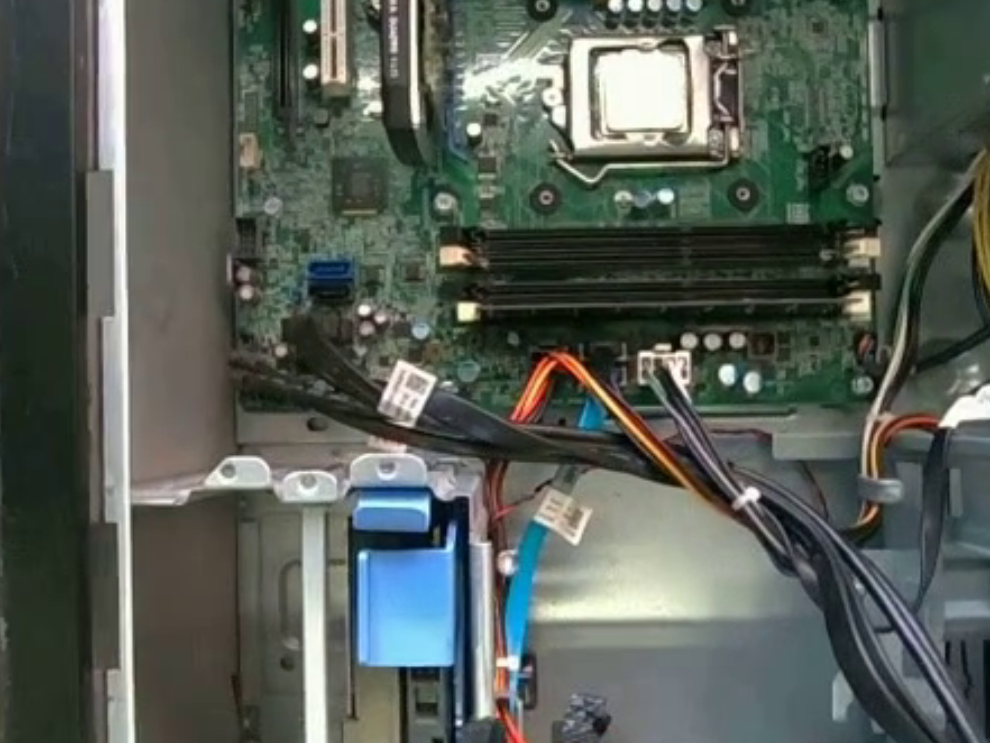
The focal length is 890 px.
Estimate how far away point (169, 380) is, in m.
0.257
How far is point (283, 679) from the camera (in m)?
0.351
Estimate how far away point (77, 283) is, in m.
0.184
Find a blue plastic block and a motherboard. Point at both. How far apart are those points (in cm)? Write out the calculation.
Blue plastic block: at (405, 589), depth ≈ 19.9 cm
Motherboard: at (551, 95), depth ≈ 33.7 cm
Difference in the image plane ≈ 16.5 cm
Depth difference = 33.7 - 19.9 = 13.8 cm
Straight-line distance = √(difference in the image plane² + depth difference²) = √(16.5² + 13.8²) = 21.5 cm
